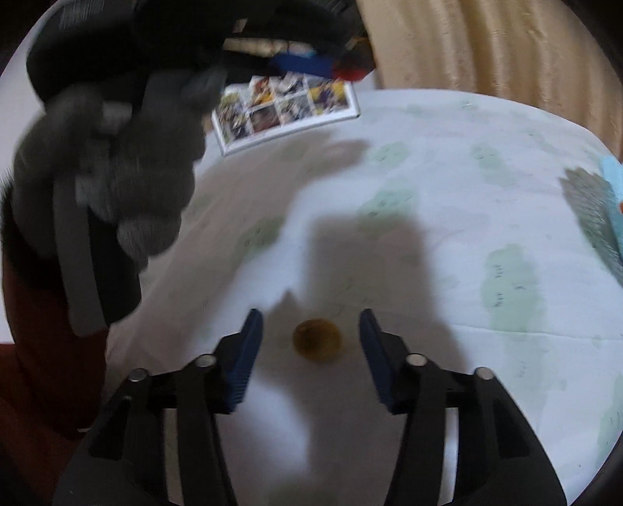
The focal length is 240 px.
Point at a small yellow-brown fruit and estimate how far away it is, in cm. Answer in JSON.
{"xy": [317, 341], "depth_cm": 12.3}
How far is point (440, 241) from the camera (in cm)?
16.0
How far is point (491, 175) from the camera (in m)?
0.19
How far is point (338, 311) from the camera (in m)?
0.15
